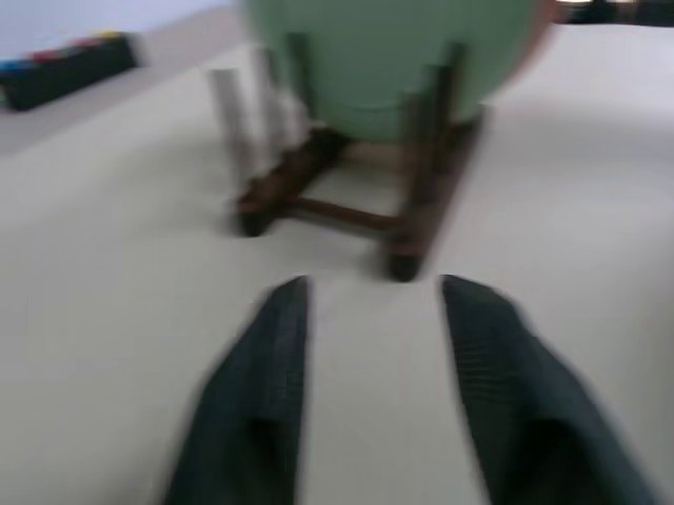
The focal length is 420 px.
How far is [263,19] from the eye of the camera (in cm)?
28.0

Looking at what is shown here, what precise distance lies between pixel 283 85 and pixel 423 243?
164mm

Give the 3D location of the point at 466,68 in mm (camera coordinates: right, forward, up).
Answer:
(76, 242, 108)

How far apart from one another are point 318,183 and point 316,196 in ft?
0.060

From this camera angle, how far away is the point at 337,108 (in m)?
0.298

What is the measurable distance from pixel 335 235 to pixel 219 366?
0.650ft

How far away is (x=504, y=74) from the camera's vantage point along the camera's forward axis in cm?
25.0

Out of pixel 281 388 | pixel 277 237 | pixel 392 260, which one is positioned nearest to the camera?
pixel 281 388

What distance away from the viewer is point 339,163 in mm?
338

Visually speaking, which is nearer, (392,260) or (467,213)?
(392,260)

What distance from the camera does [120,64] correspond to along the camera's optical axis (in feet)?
1.776

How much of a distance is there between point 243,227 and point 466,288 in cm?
20.4

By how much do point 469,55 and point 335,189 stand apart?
12.5 centimetres

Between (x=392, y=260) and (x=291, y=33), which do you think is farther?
(x=291, y=33)

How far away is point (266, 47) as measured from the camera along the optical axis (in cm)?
29.4

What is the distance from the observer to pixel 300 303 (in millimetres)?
89

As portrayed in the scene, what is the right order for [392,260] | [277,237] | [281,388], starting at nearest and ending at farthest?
[281,388]
[392,260]
[277,237]

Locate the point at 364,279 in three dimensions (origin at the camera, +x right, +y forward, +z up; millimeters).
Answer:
(16, 233, -15)

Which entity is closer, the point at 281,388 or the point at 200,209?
the point at 281,388

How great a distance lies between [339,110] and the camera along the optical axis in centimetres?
29.8

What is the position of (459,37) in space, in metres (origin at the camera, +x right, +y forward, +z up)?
(0.069, 0.230, 0.121)

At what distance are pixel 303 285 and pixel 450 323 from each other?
34 mm

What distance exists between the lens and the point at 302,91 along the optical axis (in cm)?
29.3
